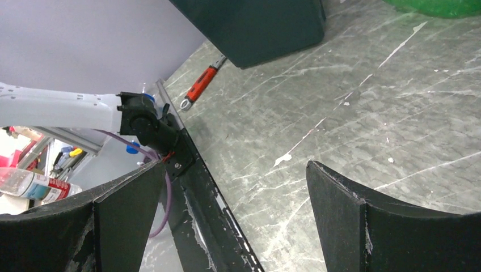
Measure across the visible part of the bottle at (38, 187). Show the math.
Real size: about 6.2 cm
Edges: (36, 199), (41, 175)
Size in pixels = sqrt((41 - 36)^2 + (199 - 175)^2) = 25 px
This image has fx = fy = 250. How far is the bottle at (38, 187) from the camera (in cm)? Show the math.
Distance = focal length * real size / size in pixels = 250 * 6.2 / 25 = 62.0 cm
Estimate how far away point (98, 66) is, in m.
0.678
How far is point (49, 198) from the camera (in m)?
0.646
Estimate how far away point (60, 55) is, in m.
0.627
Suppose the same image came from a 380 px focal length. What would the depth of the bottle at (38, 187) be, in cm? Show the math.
Distance = focal length * real size / size in pixels = 380 * 6.2 / 25 = 94.2 cm
